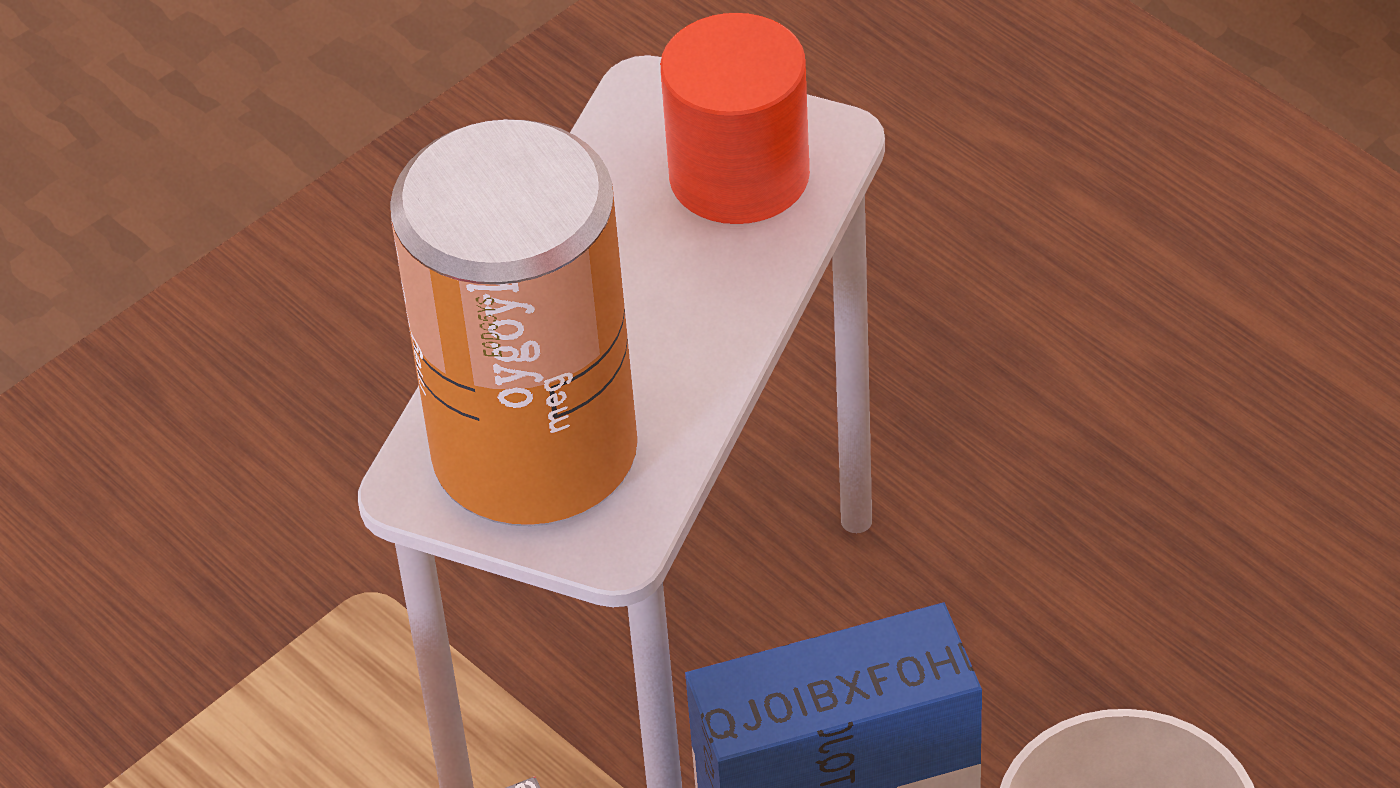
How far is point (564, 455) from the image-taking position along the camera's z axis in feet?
3.70

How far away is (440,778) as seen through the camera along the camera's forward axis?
1.30 metres

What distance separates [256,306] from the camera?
1.50 m

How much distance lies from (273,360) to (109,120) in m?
1.43

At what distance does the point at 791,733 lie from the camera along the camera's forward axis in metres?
1.13

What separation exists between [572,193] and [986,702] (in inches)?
13.84

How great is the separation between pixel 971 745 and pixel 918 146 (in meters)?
0.43

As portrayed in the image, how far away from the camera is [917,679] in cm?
114.0

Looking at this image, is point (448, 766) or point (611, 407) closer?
point (611, 407)

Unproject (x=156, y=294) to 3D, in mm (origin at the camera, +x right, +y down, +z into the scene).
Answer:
(-222, -41, 1502)

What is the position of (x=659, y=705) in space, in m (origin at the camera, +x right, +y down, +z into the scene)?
(-0.013, 0.102, 1.205)

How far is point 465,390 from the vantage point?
3.623ft

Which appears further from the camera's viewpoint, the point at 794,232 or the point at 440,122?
the point at 440,122

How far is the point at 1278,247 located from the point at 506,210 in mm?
505

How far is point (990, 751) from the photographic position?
4.381 feet

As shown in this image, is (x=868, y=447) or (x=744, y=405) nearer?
(x=744, y=405)

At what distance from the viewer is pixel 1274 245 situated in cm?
148.9

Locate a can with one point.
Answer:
(517, 320)
